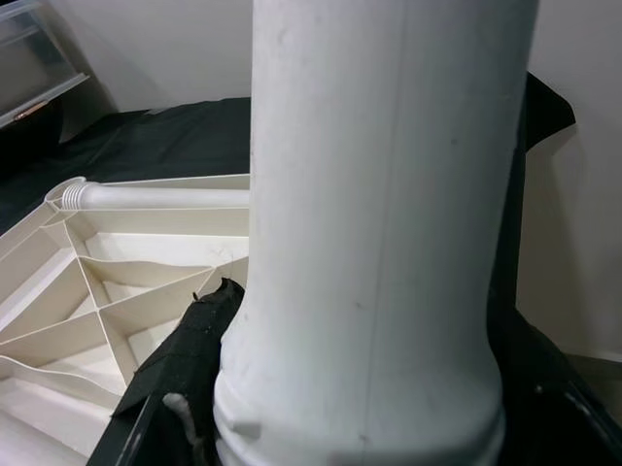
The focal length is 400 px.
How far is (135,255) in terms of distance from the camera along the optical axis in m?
0.405

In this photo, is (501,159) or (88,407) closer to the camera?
(501,159)

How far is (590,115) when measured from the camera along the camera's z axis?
1.719ft

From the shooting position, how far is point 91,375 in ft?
0.971

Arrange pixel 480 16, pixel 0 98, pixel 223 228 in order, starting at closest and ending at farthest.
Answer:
pixel 480 16 → pixel 223 228 → pixel 0 98

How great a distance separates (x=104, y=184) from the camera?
1.610 ft

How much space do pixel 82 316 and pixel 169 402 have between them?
303 mm

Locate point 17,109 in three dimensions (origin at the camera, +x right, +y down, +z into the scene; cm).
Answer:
(-53.6, -22.4, 71.0)

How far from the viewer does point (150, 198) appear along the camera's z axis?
0.435 meters

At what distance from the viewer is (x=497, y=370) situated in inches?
2.60

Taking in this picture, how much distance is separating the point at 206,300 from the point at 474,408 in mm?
56

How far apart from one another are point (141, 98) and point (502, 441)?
912mm

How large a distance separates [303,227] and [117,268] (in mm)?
363

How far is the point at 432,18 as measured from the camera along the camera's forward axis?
0.049 meters

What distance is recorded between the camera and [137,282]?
363 millimetres

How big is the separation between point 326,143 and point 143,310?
12.01 inches

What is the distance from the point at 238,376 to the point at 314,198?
30 mm

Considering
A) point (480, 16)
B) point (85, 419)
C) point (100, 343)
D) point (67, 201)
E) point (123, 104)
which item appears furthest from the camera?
point (123, 104)

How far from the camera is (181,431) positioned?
6.1 centimetres

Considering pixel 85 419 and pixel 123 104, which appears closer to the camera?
pixel 85 419

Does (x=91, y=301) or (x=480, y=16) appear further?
(x=91, y=301)

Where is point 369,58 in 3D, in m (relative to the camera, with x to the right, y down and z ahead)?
(0.007, -0.022, 0.051)

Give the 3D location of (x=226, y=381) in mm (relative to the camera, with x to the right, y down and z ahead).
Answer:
(-14, 24, 63)
